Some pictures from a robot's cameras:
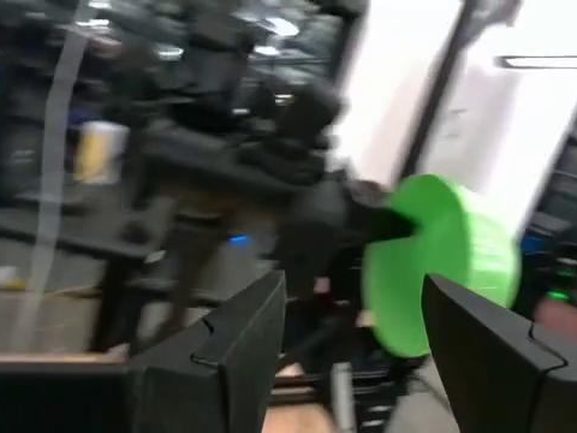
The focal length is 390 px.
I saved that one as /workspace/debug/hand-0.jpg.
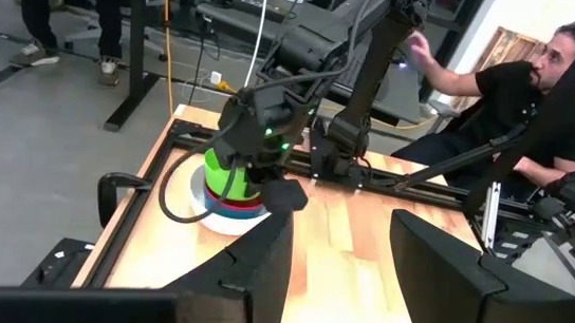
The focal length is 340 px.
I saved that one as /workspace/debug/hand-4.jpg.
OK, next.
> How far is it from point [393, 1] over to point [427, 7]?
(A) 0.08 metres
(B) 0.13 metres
A
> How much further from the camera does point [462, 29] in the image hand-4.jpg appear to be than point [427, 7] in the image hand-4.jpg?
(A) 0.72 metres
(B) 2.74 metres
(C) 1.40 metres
B
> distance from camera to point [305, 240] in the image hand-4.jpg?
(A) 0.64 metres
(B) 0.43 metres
A
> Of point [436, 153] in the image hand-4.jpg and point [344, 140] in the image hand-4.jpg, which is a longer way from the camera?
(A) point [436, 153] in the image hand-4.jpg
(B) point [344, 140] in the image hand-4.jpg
A
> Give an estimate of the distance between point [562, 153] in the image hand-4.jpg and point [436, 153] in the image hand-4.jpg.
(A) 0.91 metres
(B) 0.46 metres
B
